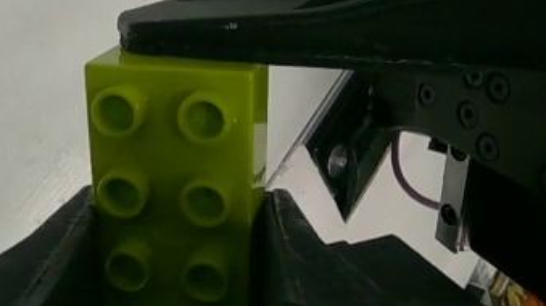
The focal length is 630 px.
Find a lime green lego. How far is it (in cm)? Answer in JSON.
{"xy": [179, 203], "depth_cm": 12.0}
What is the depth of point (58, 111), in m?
0.33
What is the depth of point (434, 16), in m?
0.10
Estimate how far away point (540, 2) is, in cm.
9.6
